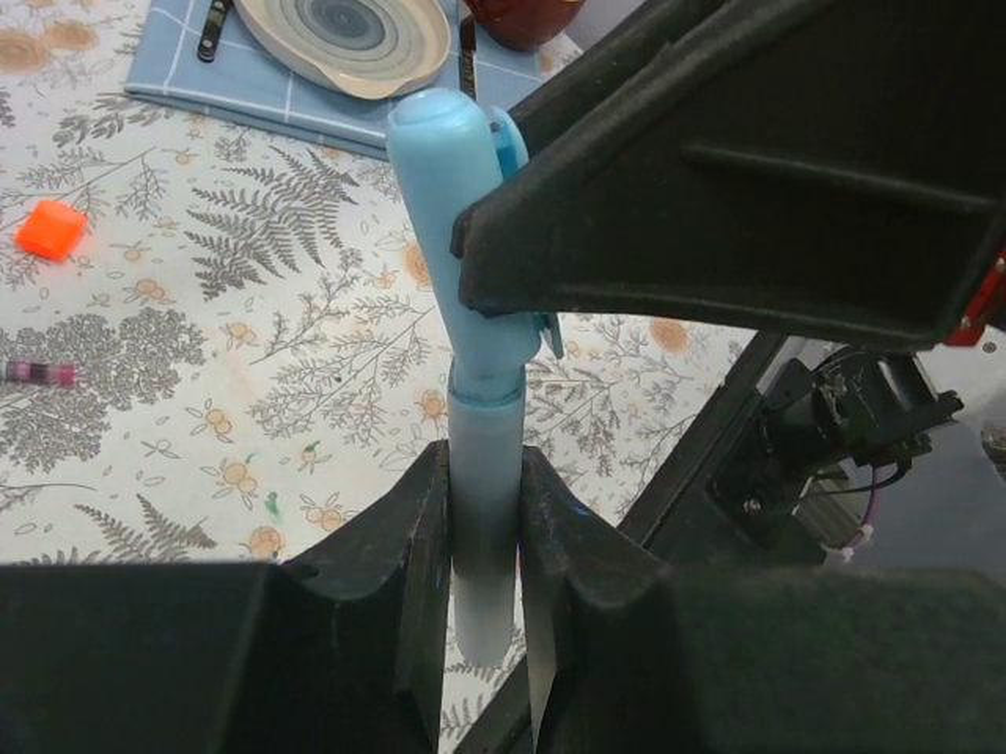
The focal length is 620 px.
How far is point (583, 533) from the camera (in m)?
0.09
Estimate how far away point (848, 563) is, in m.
0.51
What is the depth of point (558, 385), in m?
0.47
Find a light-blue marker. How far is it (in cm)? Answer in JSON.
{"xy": [451, 156], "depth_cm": 8.2}
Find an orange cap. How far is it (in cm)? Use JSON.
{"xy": [54, 226], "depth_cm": 35.7}
